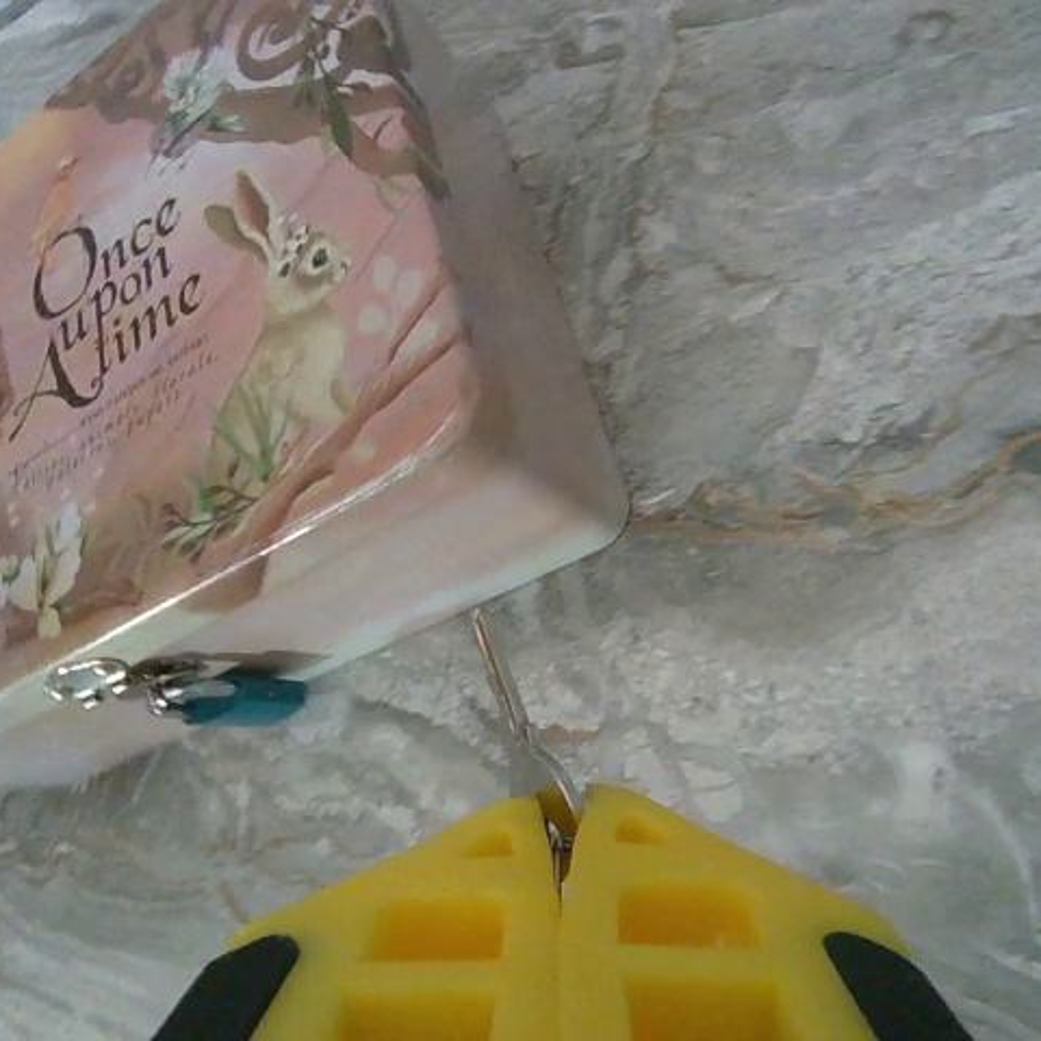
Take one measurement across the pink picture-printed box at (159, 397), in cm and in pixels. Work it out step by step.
Real size ≈ 18.4 cm
Edge pixels: (57, 96), (268, 719)
Size in pixels = sqrt((268 - 57)^2 + (719 - 96)^2) = 658 px
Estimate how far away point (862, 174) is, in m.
0.224
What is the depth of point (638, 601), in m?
0.223
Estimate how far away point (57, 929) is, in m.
0.289
